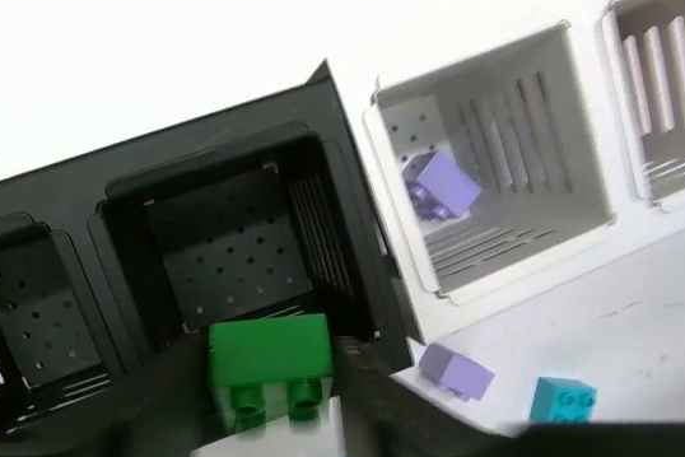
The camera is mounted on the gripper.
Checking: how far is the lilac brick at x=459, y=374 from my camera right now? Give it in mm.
301mm
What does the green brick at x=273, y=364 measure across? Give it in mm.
32mm
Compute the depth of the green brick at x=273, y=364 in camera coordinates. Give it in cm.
13.4cm
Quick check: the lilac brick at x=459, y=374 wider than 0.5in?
Yes
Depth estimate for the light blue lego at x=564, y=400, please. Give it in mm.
329mm
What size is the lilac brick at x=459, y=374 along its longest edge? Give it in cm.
4.3cm
